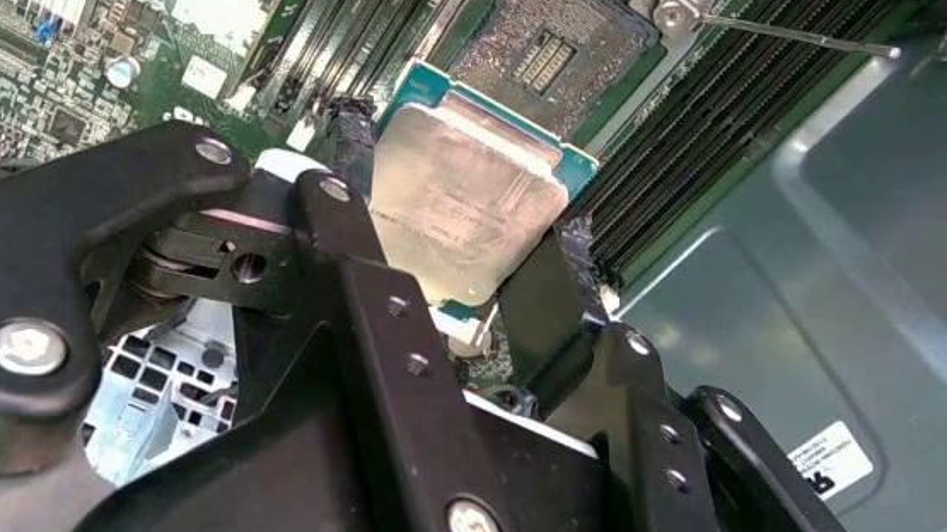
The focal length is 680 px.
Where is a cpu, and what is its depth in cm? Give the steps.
Pixel: (473, 190)
Edges: (373, 149), (536, 243)
Apparent size = √((536 - 373)² + (243 - 149)²) = 188 px
Actual size ≈ 4.2 cm
Depth = focal length × actual size / apparent size = 680 × 4.2 / 188 = 15.2 cm
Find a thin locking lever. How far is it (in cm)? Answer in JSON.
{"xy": [794, 34], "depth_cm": 21.6}
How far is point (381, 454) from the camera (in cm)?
6.7
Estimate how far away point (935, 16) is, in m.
0.209
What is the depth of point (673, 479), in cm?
8.5
